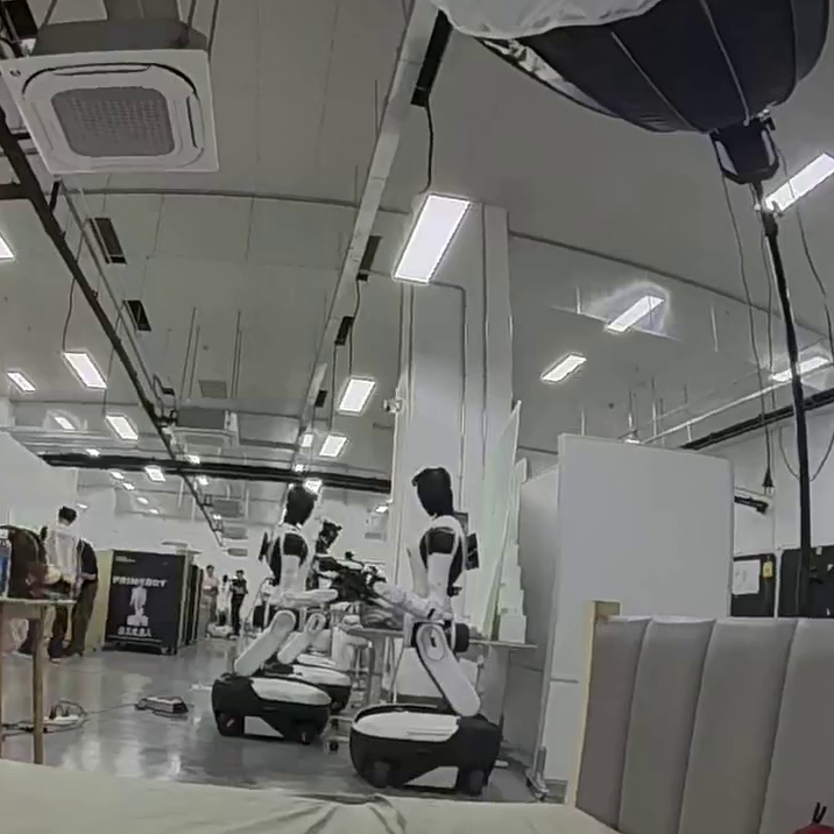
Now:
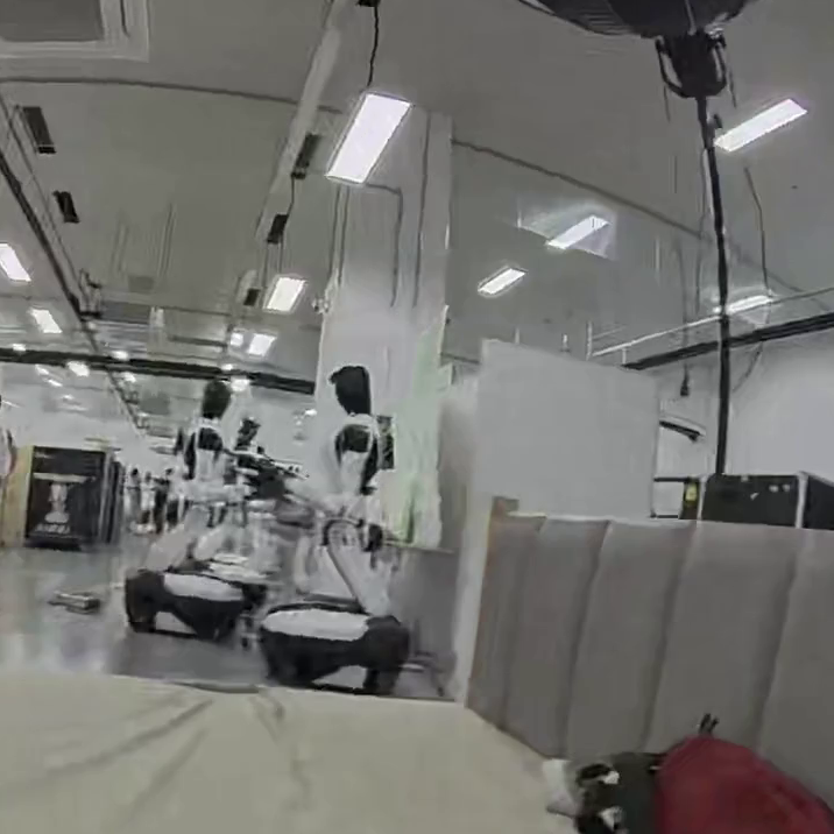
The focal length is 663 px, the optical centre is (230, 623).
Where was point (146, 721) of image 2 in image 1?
[278, 833]
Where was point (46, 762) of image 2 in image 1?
out of view
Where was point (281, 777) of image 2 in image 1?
out of view
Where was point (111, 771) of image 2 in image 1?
out of view
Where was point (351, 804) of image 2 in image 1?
out of view
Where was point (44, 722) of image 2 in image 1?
out of view
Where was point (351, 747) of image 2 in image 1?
out of view
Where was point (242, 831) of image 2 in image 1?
out of view
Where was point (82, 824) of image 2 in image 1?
out of view
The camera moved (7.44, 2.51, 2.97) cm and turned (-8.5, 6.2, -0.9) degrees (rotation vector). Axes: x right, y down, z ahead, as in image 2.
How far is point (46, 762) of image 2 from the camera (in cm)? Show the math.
Same point in image 1: out of view, so can't triangulate
Estimated depth: about 67.0 cm
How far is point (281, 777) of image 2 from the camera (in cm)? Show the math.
Same point in image 1: out of view, so can't triangulate
Estimated depth: about 71.1 cm
